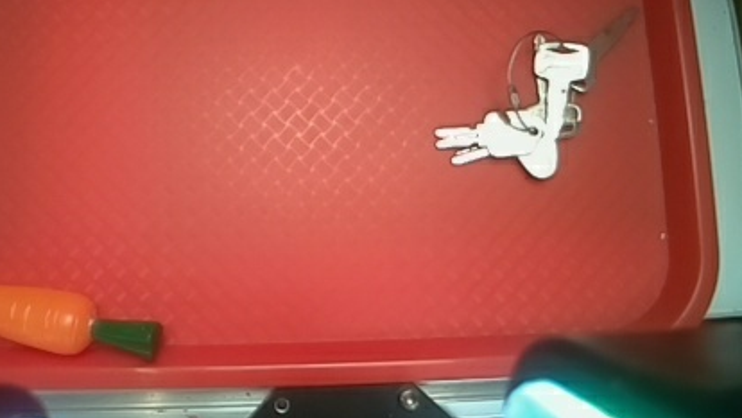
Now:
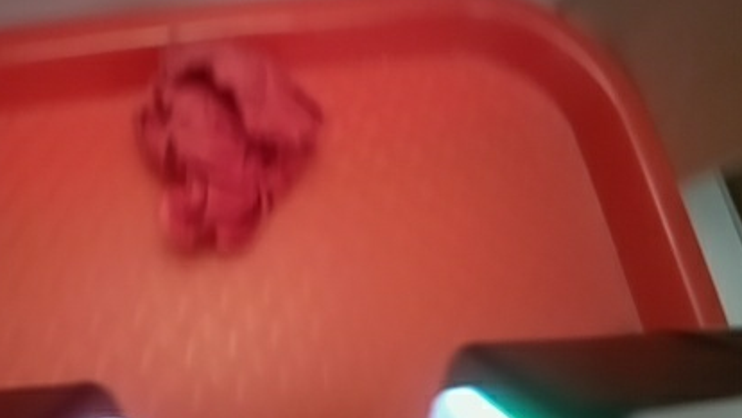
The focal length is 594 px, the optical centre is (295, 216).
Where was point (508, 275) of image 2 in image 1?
out of view
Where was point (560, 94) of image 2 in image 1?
out of view
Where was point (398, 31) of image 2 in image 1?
out of view
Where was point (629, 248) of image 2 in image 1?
out of view
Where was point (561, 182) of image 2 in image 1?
out of view
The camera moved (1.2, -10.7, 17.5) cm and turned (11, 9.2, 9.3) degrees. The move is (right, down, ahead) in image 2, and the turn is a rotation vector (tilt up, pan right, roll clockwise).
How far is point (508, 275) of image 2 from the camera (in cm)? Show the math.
Match in image 1: out of view, so can't triangulate
Depth by eye: about 18.2 cm
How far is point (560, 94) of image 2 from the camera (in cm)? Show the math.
Match in image 1: out of view, so can't triangulate
Depth by eye: about 19.8 cm
